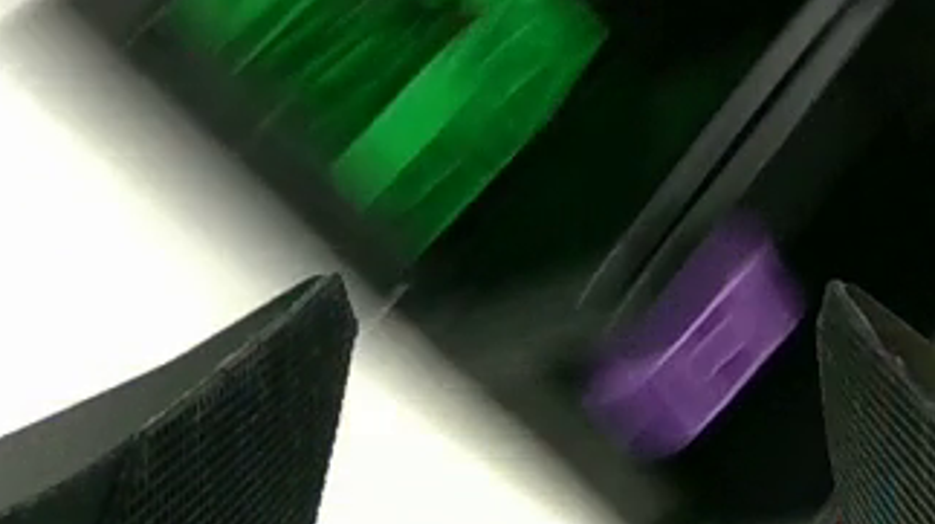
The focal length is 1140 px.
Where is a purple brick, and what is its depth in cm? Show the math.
Location: (693, 334)
Edges: (613, 435), (780, 254)
Apparent size = √((780 − 613)² + (435 − 254)²) = 246 px
Actual size ≈ 7.2 cm
Depth = focal length × actual size / apparent size = 1140 × 7.2 / 246 = 33.4 cm
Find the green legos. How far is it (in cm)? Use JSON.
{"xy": [473, 91], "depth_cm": 27.3}
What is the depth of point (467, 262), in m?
0.28
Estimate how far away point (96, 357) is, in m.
0.27
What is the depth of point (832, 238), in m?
0.40
